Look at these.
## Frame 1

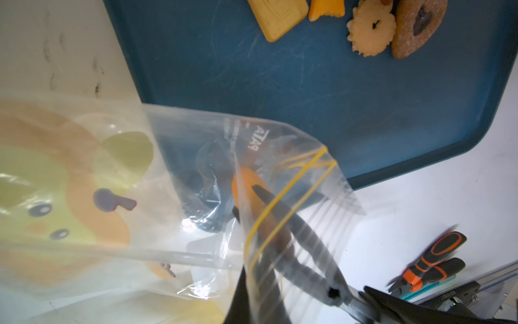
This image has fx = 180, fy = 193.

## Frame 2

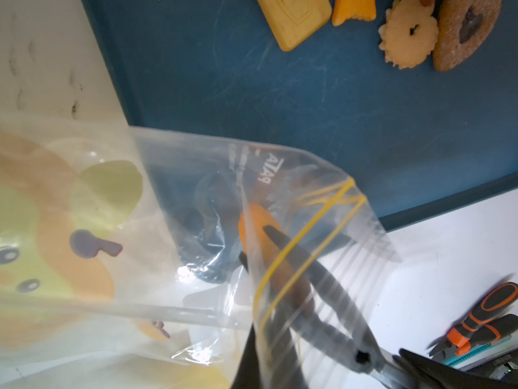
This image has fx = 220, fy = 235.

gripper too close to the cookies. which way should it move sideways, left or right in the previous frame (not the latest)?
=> Left
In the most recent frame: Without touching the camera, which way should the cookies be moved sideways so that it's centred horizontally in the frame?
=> Left
